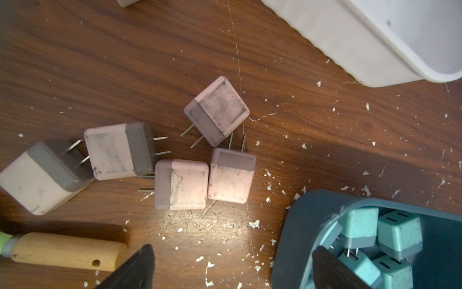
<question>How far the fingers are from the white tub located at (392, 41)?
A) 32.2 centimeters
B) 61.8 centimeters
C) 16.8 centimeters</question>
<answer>C)</answer>
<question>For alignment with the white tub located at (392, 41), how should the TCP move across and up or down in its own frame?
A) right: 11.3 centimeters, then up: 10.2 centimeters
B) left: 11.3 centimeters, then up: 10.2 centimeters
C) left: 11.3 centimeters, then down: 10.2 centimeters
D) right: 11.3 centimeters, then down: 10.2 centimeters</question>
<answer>A)</answer>
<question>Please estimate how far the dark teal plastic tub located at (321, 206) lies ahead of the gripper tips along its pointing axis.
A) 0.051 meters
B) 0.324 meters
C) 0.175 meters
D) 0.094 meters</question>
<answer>A)</answer>
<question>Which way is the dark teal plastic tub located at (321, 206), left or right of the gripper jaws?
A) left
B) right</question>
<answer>B)</answer>
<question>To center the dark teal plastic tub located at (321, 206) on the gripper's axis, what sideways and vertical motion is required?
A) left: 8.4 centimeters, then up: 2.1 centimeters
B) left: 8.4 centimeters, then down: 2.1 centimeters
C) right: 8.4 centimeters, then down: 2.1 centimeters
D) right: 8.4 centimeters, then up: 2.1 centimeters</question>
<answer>C)</answer>
